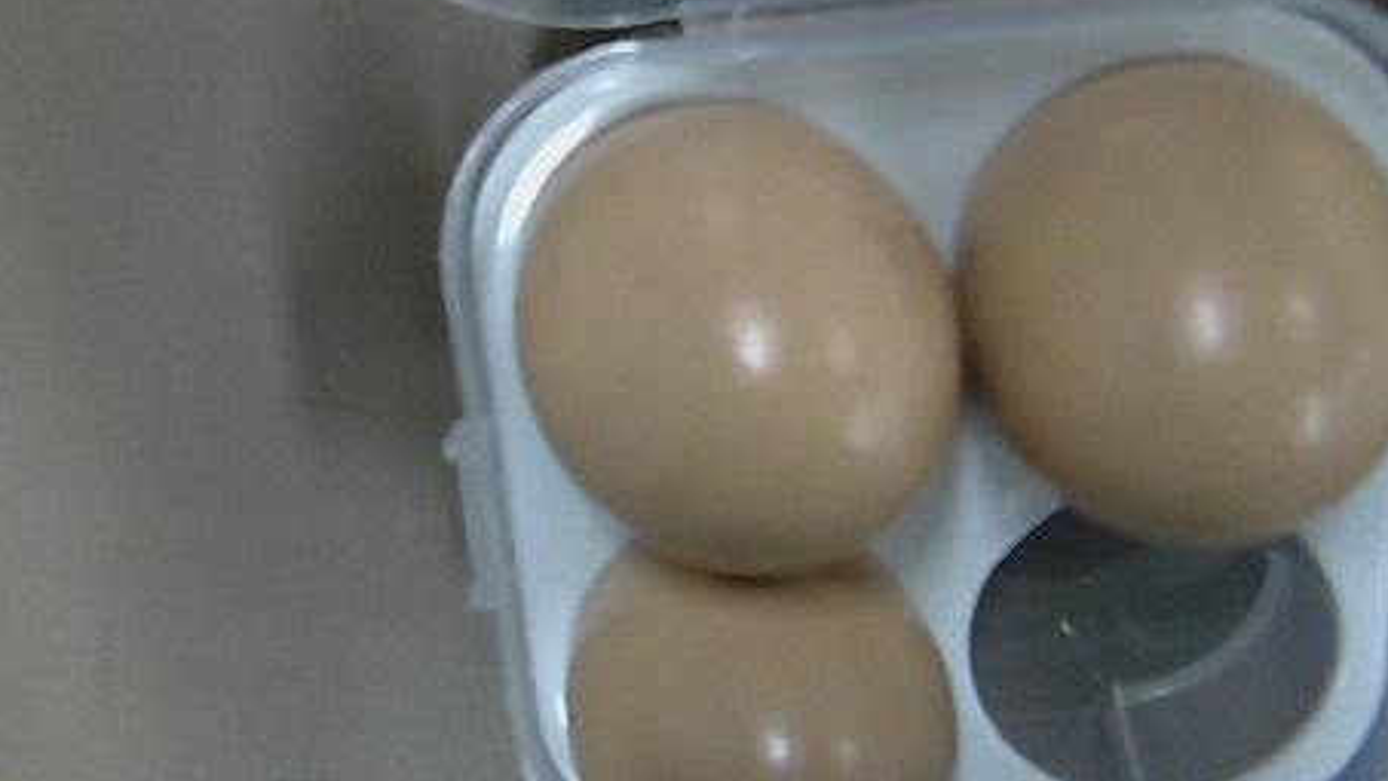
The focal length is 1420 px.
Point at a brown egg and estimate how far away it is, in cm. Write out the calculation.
Location: (1193, 274)
Opposite edges: (1018, 127), (1365, 473)
Size in pixels = √((1365 − 1018)² + (473 − 127)²) = 490 px
Actual size ≈ 4.4 cm
Depth = focal length × actual size / size in pixels = 1420 × 4.4 / 490 = 12.8 cm
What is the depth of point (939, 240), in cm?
14.5
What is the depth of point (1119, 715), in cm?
18.7
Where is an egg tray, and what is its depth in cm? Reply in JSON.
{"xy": [1089, 727], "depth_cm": 18.5}
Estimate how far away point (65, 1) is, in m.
0.179
